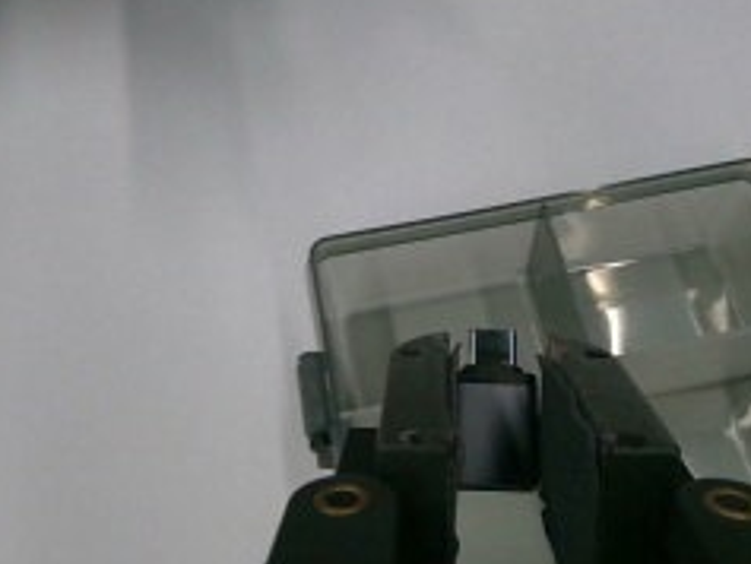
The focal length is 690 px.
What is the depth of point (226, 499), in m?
0.198
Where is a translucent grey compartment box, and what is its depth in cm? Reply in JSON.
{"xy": [711, 277], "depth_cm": 22.2}
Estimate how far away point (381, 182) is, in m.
0.241
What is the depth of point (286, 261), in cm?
22.9
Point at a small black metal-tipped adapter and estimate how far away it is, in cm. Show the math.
Location: (492, 419)
Edge pixels: (497, 331), (497, 489)
Apparent size = 489 - 331 = 158 px
True size ≈ 2.1 cm
Depth = focal length · true size / apparent size = 690 · 2.1 / 158 = 9.2 cm
